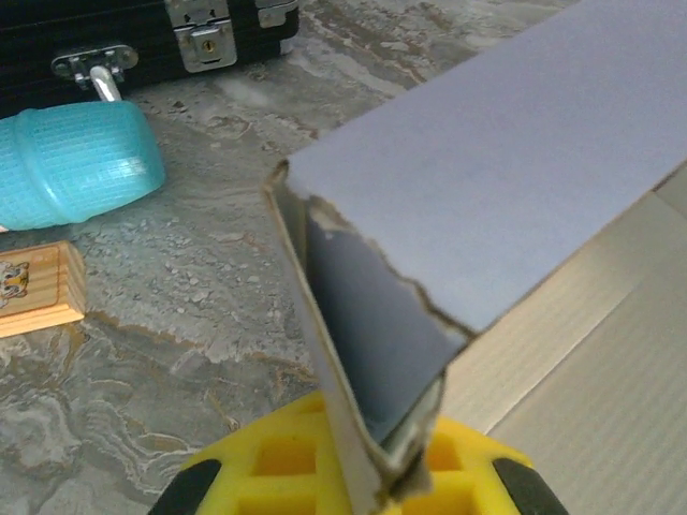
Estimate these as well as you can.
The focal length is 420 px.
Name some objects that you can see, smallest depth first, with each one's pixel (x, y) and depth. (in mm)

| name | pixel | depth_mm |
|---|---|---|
| turquoise plastic bottle | [70, 163] | 153 |
| wooden block | [42, 287] | 155 |
| black case | [48, 48] | 178 |

